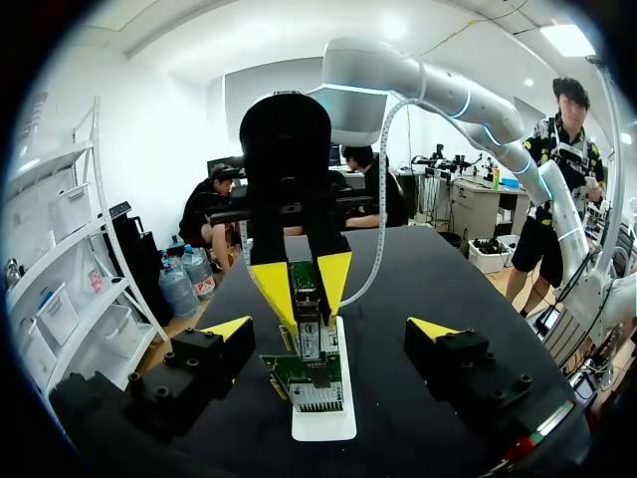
Relative to the camera, the point at (276, 411) sits at a depth of 0.7 ft.
The direct distance between the point at (197, 177) and the point at (156, 172) works out to 2.7 ft.
The camera sees the point at (489, 293) at a depth of 1.2 ft.
When the point at (197, 177) and the point at (271, 308) are compared by camera distance, the farther is the point at (197, 177).
The point at (156, 172) appears at a camera distance of 5.2 ft.
The range from the camera to the point at (432, 119) is 7.8 ft.
Measured from the camera, the point at (208, 144) is 8.5 ft away.
The distance from the point at (271, 308) to the point at (489, 293) is 1.6 ft.
